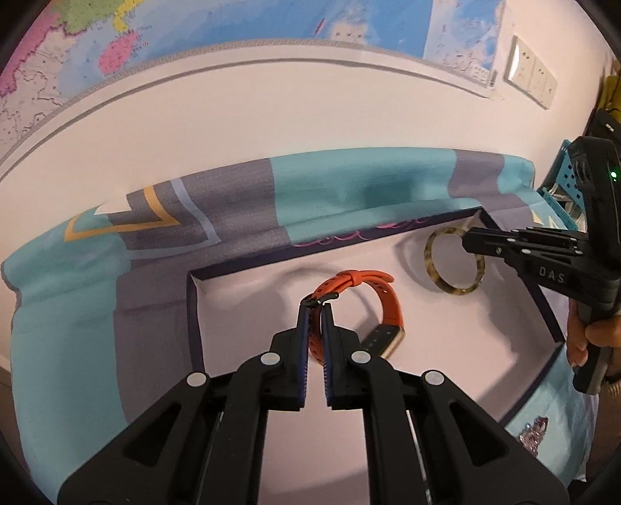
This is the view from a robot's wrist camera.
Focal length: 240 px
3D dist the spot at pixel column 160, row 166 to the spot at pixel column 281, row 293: 15.8 centimeters.
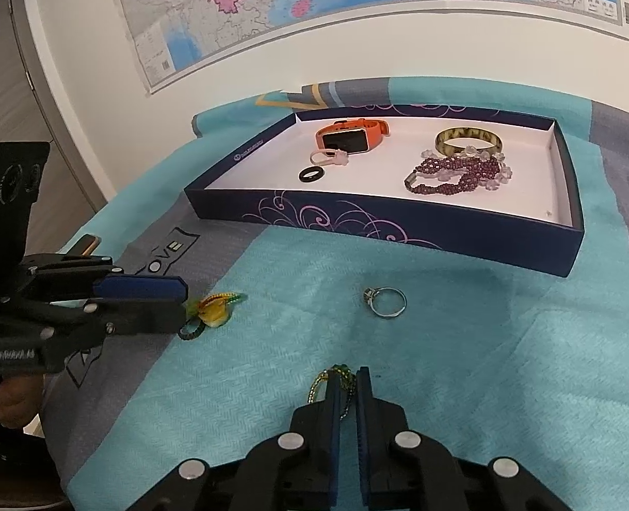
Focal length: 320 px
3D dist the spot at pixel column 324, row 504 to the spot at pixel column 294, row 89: 51.8 centimeters.
